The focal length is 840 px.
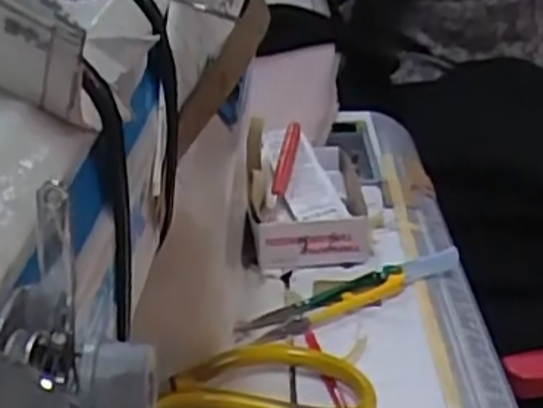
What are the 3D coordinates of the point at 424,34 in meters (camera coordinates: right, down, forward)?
(0.233, -0.258, 1.267)

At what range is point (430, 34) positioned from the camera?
1260 millimetres

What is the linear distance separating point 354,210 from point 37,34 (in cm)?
42.5

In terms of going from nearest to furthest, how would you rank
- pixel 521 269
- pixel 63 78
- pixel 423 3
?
pixel 63 78 < pixel 521 269 < pixel 423 3

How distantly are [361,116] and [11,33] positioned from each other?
21.95 inches

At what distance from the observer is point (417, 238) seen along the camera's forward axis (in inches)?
21.23

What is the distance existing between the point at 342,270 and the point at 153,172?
301 mm

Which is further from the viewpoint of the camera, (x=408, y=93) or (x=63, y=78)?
(x=408, y=93)

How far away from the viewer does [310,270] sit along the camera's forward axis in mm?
505

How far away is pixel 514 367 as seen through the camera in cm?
88.2

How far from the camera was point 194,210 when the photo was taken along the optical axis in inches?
14.01

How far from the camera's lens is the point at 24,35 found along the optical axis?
137 mm

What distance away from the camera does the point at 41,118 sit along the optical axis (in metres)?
0.152

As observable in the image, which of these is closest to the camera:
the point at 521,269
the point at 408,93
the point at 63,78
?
the point at 63,78

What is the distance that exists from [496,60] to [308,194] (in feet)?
2.189

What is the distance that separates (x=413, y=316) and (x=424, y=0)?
2.878 ft

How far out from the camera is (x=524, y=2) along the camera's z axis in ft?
4.104

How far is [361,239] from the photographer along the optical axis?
0.504 meters

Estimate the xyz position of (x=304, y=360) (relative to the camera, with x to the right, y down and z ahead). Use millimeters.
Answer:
(16, 77, 415)

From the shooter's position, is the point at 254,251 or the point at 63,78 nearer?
the point at 63,78

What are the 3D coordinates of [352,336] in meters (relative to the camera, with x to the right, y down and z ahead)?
(0.043, 0.071, 0.446)

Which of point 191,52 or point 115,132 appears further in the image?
point 191,52

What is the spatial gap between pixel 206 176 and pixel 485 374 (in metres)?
0.196
